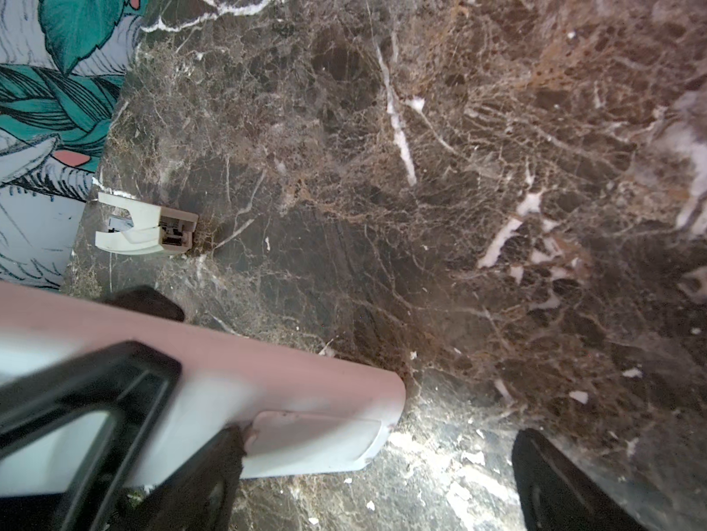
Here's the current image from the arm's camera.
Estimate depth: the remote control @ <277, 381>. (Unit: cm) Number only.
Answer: 9.8
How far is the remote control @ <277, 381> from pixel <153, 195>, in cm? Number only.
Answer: 27.2
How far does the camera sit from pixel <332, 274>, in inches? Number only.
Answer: 7.1
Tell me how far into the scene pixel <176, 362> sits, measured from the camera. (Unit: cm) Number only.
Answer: 7.7
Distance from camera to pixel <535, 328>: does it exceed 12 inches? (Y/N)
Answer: N.
